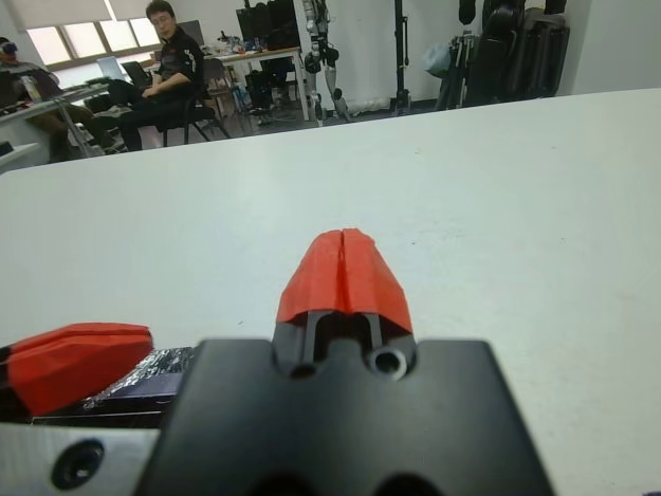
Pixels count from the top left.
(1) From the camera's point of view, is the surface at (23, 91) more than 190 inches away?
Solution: No
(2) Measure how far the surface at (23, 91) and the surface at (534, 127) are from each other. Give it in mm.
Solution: Roughly 3293 millimeters
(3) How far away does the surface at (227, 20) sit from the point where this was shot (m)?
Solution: Roughly 3.291 meters
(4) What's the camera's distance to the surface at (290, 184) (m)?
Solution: Roughly 0.433 meters
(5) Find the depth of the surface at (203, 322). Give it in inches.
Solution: Roughly 9.0 inches
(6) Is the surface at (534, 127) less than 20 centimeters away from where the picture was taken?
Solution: No
